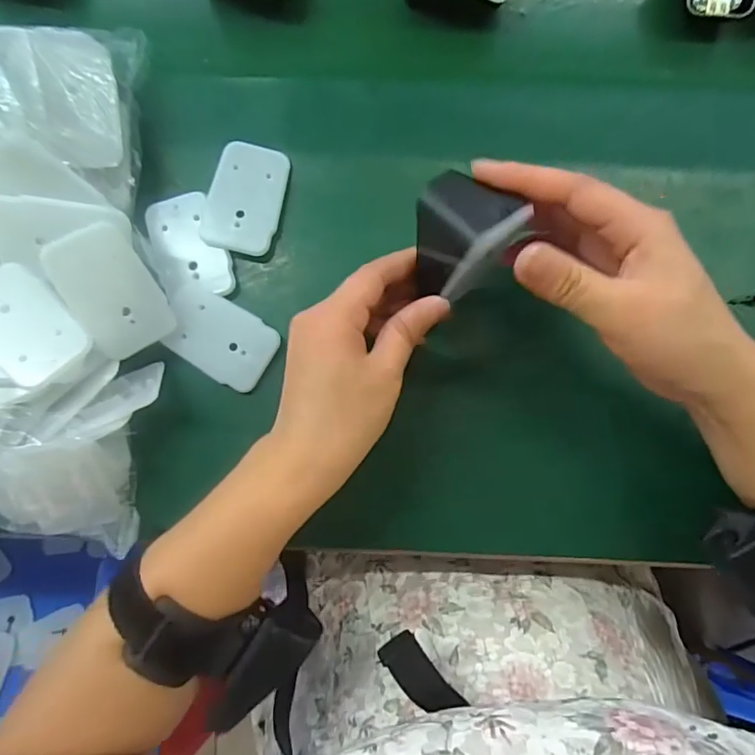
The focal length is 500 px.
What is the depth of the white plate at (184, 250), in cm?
30.5
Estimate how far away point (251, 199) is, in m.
0.306
